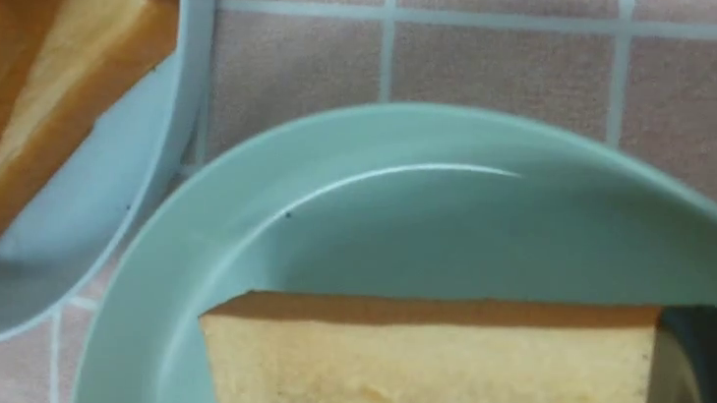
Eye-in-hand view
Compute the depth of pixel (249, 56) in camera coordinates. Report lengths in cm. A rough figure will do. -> 20 cm.
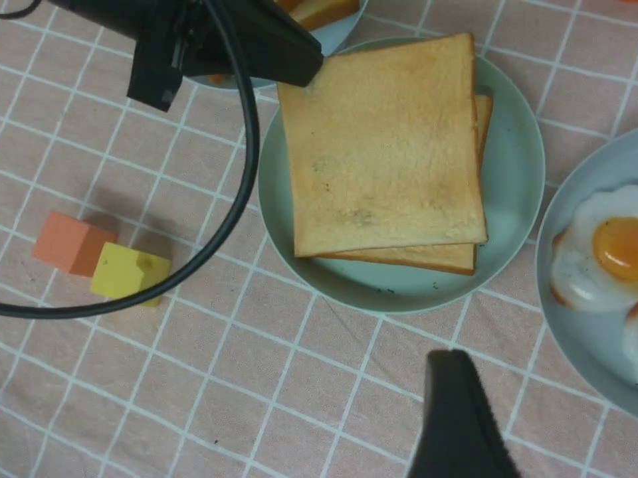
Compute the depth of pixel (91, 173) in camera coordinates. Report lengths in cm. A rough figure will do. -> 47 cm.
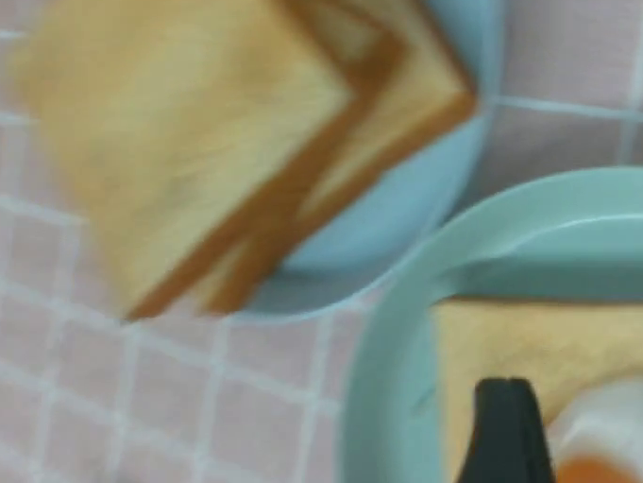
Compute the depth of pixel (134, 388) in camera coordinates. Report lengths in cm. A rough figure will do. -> 38 cm.
